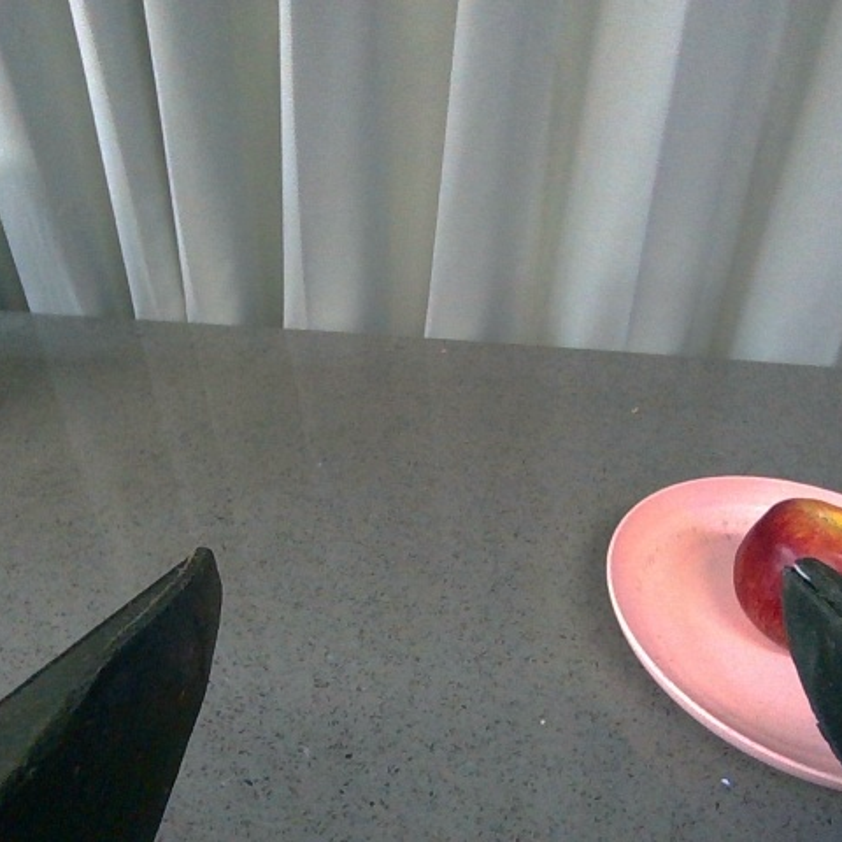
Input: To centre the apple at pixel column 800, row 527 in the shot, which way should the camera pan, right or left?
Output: right
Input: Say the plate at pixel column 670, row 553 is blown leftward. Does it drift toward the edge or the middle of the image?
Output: the middle
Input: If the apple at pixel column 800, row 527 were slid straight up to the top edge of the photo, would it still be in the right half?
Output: yes
